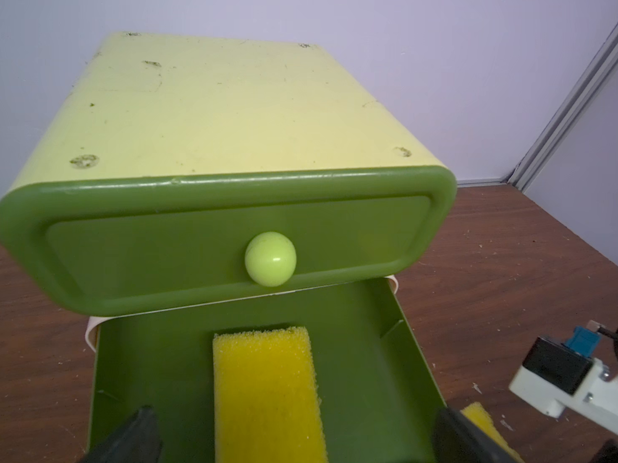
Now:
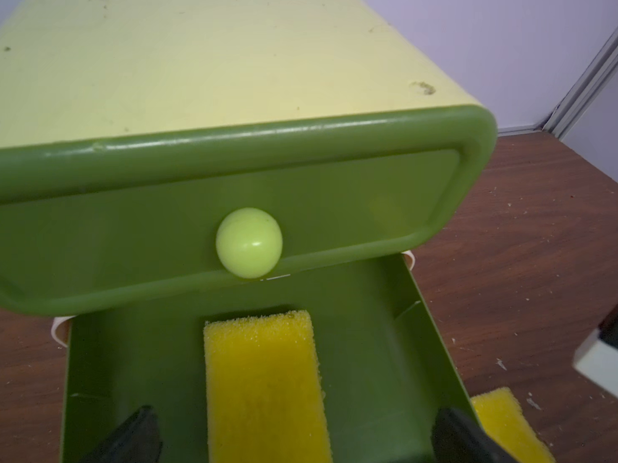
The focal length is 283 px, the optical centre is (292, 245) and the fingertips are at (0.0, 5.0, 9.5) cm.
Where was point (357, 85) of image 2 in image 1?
[352, 146]
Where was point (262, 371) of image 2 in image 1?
[264, 380]
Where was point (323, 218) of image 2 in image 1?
[325, 242]
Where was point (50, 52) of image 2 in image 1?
[121, 107]
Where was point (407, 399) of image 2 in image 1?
[392, 411]
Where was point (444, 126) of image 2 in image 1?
[417, 179]
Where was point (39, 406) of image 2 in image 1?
[36, 420]
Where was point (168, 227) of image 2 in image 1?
[207, 242]
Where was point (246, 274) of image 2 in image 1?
[267, 283]
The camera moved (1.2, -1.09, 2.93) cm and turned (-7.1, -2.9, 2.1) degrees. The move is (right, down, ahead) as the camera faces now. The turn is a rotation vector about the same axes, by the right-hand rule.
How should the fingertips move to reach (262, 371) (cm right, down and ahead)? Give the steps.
In image 1: (264, 380)
Lens distortion: small
Corrected for the turn = (264, 380) rotated by (7.1, 2.9, -2.1) degrees = (284, 339)
Shift in y = 339 - 371 = -32 px
Pixels from centre = 339 - 245 = 94 px
Depth = (focal length * move down - pixels from centre * move ahead) / shift = (283 * (-1.09) - 94 * 2.93) / (-32) = (-308.47 - 275.42) / (-32) = -583.89 / (-32) = 18.2 cm
Right of the camera ~ -2.0 cm
Down from the camera ~ 7.6 cm
From the fingertips = (right, down, depth) - fingertips = (-2.0, 7.6, 18.2) - (0.0, 5.0, 9.5) = (-2.0, 2.6, 8.7) cm
If I closed now, would that point be between the fingertips? no
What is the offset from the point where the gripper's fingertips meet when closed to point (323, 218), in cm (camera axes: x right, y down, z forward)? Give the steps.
In image 1: (325, 242)
Lens distortion: small
Corrected for the turn = (325, 242) rotated by (7.1, 2.9, -2.1) degrees = (339, 205)
Shift in x = 339 - 323 = 16 px
Pixels from centre = 339 - 292 = 47 px
Depth = (focal length * move right - pixels from centre * move ahead) / shift = (283 * 1.2 - 47 * 2.93) / 16 = (339.6 - 137.71) / 16 = 201.89 / 16 = 12.6 cm
Right of the camera = (x - centre x) * depth / focal length = (323 - 292) * 12.6 / 283 = 1.4 cm
Down from the camera = (y - centre y) * depth / focal length = (218 - 245) * 12.6 / 283 = -1.2 cm
From the fingertips = (right, down, depth) - fingertips = (1.4, -1.2, 12.6) - (0.0, 5.0, 9.5) = (1.4, -6.2, 3.1) cm
If I closed now, would that point be between the fingertips? no
